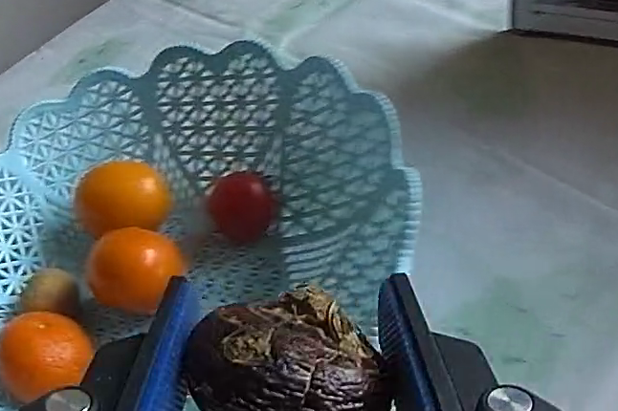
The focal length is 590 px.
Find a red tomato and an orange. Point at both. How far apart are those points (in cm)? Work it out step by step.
Red tomato: pixel (243, 206), depth: about 24.1 cm
Orange: pixel (41, 349), depth: about 19.2 cm
Offset across the image: about 8.7 cm
Depth offset = 24.1 - 19.2 = 4.9 cm
Straight-line distance = sqrt(offset across the image^2 + depth offset^2) = sqrt(8.7^2 + 4.9^2) = 10.0 cm
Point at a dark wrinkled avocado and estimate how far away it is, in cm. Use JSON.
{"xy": [285, 376], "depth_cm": 9.5}
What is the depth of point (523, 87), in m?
0.28
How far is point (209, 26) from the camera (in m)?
0.41
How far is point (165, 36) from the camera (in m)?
0.41
